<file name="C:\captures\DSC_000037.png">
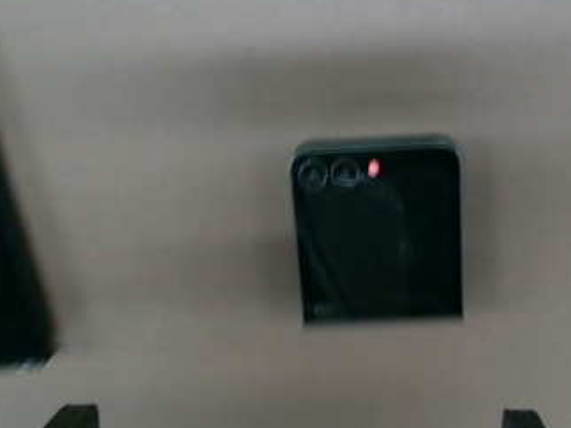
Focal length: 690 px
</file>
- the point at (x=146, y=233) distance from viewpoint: 0.32 meters
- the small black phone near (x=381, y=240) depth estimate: 0.29 meters
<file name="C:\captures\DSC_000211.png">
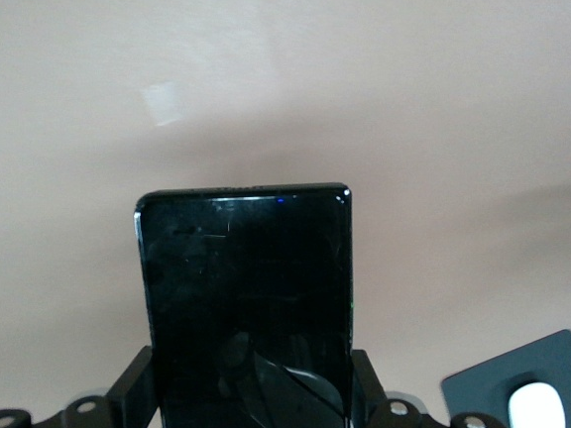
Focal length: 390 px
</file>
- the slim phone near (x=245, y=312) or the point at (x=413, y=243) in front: The slim phone near (x=245, y=312)
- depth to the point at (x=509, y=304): 0.42 meters
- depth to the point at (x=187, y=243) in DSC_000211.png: 0.13 meters
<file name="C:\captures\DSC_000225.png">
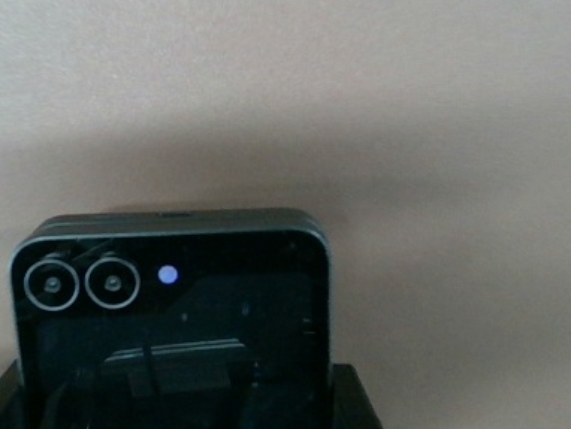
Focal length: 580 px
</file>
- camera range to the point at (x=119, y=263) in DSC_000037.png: 0.32 meters
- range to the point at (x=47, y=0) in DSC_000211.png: 0.27 meters
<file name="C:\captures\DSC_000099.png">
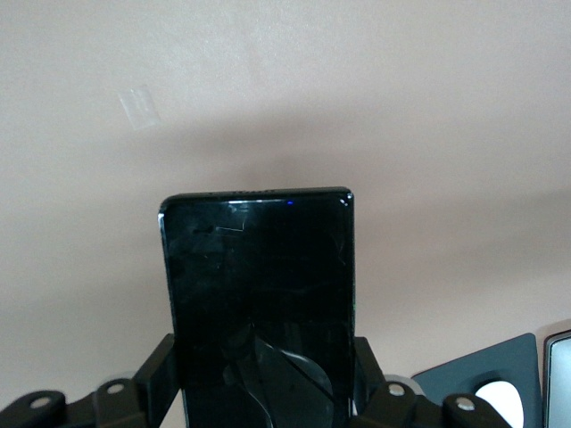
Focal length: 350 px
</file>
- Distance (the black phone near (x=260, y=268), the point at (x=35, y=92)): 0.25 meters
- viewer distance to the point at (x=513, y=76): 0.30 meters
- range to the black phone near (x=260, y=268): 0.13 meters
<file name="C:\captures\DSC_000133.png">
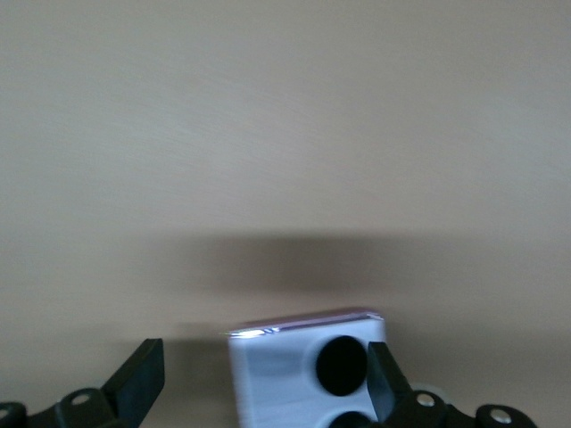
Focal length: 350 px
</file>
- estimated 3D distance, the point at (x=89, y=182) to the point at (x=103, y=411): 0.11 meters
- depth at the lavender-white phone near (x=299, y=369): 0.17 meters
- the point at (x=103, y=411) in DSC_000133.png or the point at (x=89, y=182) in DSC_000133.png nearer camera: The point at (x=103, y=411) in DSC_000133.png
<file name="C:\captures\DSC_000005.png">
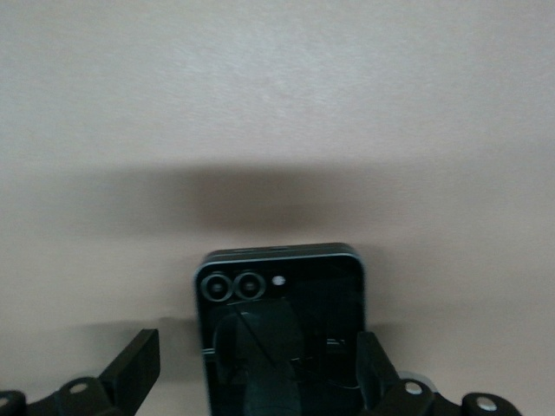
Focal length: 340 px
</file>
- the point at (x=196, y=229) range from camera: 0.14 meters
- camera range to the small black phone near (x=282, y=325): 0.14 meters
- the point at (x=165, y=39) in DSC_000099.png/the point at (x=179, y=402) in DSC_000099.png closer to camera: The point at (x=165, y=39) in DSC_000099.png
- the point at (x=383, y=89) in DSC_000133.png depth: 0.18 meters
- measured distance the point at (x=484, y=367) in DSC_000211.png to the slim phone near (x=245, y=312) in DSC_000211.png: 0.41 meters
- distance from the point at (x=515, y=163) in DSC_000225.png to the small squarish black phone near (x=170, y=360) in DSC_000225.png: 0.12 meters
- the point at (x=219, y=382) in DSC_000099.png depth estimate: 0.14 meters
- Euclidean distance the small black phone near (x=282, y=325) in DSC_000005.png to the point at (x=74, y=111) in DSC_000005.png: 0.12 meters
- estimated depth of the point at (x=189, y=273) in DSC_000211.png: 0.13 meters
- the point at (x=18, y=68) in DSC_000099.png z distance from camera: 0.26 meters
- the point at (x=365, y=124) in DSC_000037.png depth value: 0.29 meters
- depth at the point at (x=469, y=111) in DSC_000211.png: 0.34 meters
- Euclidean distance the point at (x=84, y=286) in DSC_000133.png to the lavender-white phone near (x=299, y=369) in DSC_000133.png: 0.12 meters
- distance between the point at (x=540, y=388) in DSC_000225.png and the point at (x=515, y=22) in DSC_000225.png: 0.12 meters
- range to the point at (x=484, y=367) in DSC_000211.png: 0.44 meters
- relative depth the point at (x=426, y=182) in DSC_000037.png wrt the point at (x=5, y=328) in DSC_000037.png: -0.06 meters
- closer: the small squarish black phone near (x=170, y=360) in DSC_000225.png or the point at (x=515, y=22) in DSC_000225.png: The small squarish black phone near (x=170, y=360) in DSC_000225.png
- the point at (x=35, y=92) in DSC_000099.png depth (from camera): 0.26 meters
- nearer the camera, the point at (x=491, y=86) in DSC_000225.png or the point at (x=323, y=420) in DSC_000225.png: The point at (x=323, y=420) in DSC_000225.png
